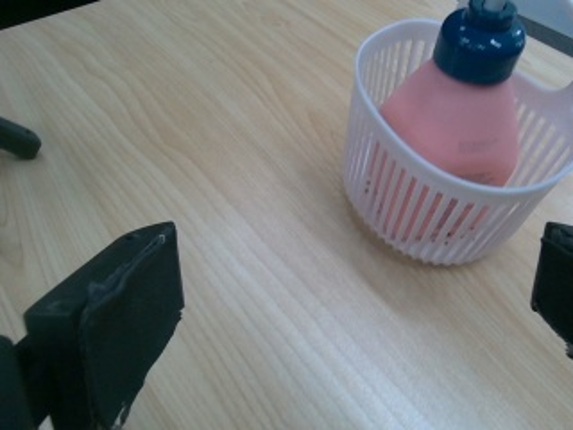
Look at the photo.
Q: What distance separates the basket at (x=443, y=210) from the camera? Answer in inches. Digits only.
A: 7.4
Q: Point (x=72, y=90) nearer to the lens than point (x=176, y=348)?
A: nope
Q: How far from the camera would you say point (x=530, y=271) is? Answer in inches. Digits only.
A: 9.3
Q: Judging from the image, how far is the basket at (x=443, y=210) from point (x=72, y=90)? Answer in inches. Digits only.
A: 13.4
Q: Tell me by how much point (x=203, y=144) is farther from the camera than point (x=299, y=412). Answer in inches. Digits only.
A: 4.6
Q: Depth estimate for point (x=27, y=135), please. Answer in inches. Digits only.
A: 11.8
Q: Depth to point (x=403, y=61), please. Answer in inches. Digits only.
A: 10.1
